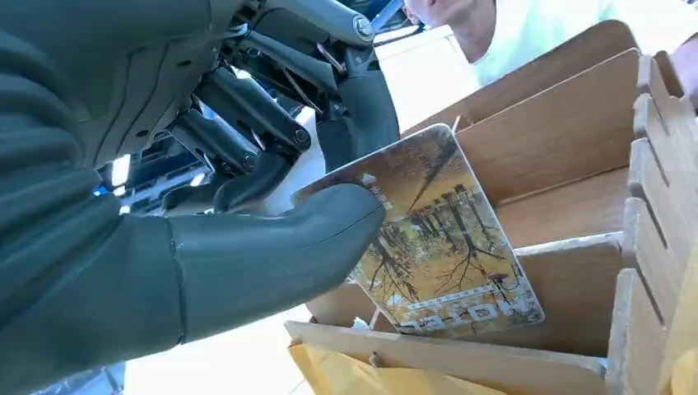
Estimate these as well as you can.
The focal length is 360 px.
Prompt: Quick sanity check: the point at (498, 199) more than 0.1 metres out from the camera?
A. No
B. Yes
Response: B

Prompt: Give the depth of the point at (399, 309) relative to the camera.
A. 0.13 metres
B. 0.09 metres
Response: A

Prompt: Please report the distance between the lens and the point at (543, 299).
A. 0.19 metres
B. 0.12 metres
Response: B

Prompt: Measure the straight-line distance from the point at (399, 309) to the point at (498, 199).
A. 0.12 metres
B. 0.03 metres
C. 0.06 metres
D. 0.02 metres
Response: A

